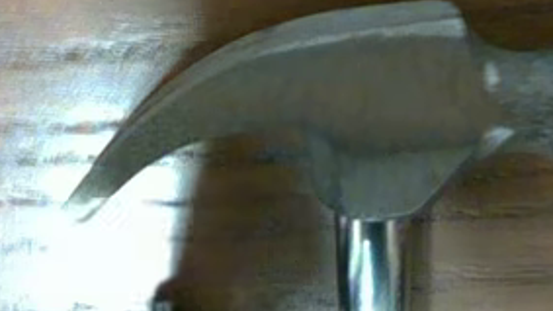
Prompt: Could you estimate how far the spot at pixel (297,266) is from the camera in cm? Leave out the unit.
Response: 9.2

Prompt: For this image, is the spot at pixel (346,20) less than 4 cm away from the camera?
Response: no

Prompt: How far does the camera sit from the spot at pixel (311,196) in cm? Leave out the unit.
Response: 8.6

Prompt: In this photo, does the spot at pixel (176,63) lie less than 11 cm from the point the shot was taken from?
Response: yes

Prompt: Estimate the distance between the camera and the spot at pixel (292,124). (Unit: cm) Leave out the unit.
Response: 6.8

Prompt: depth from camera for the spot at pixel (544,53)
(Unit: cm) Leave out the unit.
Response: 6.3

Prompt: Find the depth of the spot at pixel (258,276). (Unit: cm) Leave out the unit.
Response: 9.4

